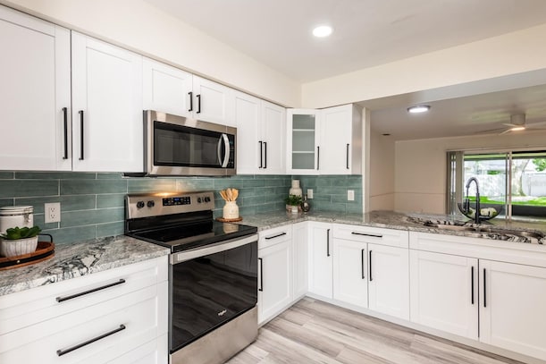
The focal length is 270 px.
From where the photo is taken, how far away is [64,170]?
4.82 feet

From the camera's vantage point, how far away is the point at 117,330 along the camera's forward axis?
139cm

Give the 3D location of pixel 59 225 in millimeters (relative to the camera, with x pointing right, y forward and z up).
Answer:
(-1312, 1681, -269)

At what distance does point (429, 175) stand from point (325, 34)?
18.7 feet

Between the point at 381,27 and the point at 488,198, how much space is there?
18.8ft

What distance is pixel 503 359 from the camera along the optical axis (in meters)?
2.02

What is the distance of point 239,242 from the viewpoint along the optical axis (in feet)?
6.74

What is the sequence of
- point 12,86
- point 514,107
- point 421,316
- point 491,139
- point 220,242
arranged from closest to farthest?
point 12,86 < point 220,242 < point 421,316 < point 514,107 < point 491,139

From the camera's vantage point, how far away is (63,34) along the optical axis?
1.46m

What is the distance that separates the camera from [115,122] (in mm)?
1677

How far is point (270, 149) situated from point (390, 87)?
4.34 feet

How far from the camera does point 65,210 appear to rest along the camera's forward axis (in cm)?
171

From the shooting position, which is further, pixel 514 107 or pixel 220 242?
pixel 514 107

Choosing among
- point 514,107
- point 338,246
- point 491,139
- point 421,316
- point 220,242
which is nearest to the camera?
point 220,242

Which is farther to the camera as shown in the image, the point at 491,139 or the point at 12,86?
the point at 491,139

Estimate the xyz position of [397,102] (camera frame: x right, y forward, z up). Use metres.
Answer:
(1.31, 2.91, 0.84)

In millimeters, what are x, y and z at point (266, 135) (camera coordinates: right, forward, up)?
(-65, 2856, 482)

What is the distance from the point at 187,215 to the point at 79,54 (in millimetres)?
1327

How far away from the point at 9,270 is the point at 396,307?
270 cm

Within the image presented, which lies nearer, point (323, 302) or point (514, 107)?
point (323, 302)

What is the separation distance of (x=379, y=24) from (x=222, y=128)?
141 cm

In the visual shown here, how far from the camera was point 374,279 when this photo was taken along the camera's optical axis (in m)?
2.57

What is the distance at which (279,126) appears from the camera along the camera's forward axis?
3033 millimetres
